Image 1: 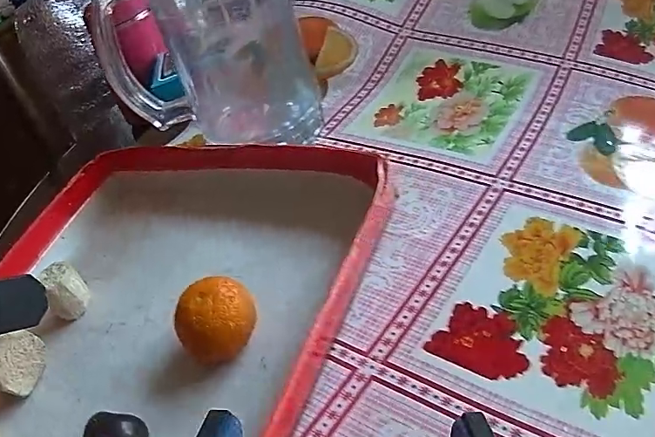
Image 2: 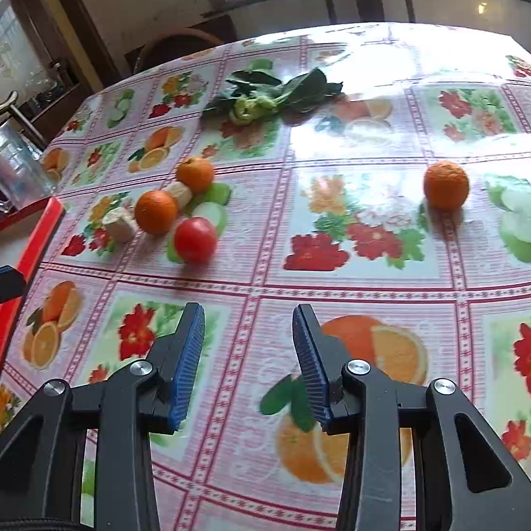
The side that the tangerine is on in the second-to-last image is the left.
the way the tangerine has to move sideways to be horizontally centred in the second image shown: left.
